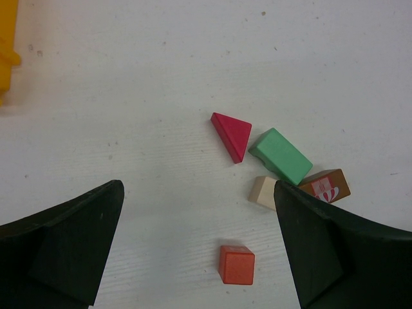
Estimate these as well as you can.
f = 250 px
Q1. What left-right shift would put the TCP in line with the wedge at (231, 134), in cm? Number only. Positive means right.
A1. 3.1

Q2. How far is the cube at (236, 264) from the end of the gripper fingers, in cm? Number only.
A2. 13.0

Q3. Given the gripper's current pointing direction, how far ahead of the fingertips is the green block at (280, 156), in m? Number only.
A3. 0.094

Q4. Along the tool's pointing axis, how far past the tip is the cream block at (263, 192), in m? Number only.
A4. 0.062

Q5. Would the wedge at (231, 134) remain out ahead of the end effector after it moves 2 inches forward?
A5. Yes

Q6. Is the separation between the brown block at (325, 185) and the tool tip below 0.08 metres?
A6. No

